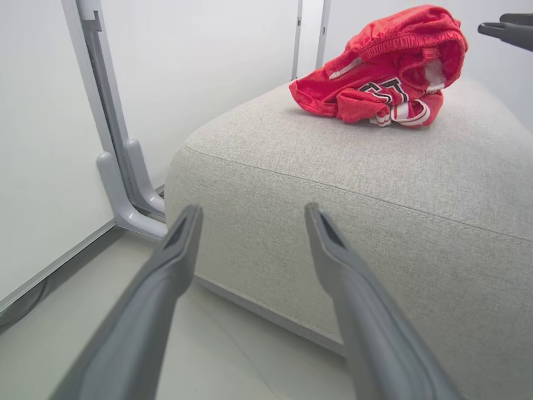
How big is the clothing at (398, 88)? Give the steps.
Real size: about 14.9 cm
Opposite edges: (357, 35), (426, 124)
Apparent size = sqrt((426 - 357)^2 + (124 - 35)^2) = 113 px
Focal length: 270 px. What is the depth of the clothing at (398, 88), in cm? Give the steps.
Distance = focal length * real size / apparent size = 270 * 14.9 / 113 = 35.6 cm
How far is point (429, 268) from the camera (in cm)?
26.4
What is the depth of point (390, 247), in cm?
27.7
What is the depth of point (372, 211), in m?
0.284
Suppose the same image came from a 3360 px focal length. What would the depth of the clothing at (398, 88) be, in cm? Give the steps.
Distance = focal length * real size / apparent size = 3360 * 14.9 / 113 = 443.0 cm
